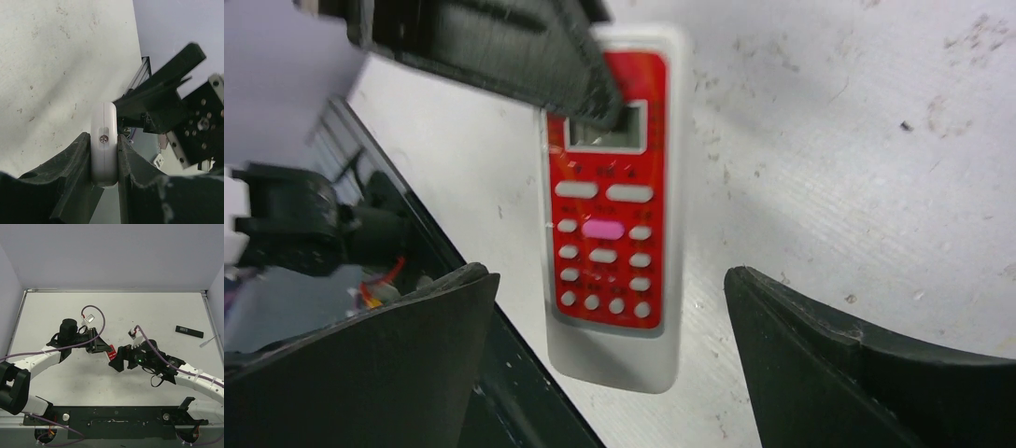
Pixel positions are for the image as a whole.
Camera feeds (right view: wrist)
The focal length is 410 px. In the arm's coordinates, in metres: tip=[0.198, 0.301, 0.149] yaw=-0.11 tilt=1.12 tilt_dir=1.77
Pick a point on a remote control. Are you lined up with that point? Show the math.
Remote control: at (611, 232)
Spot straight below the gripper: (609, 272)
Gap right in the picture ≈ 0.007 m
Gap up in the picture ≈ 0.013 m
Picture right, in the arm's axes = (cos(yaw), sin(yaw)) = (cos(-0.11), sin(-0.11)) = (0.994, -0.110)
Picture up, in the arm's axes = (-sin(yaw), cos(yaw)) = (0.110, 0.994)
Move = gap right × picture right + gap up × picture up = 0.007 × (0.994, -0.110) + 0.013 × (0.110, 0.994) = (0.008, 0.012) m
Goal = tip + move = (0.198, 0.301) + (0.008, 0.012) = (0.206, 0.313) m
Length of the move = √(0.008² + 0.012²) = 0.014 m
Lined up (within 0.02 m)? 0.014 < 0.02, so yes
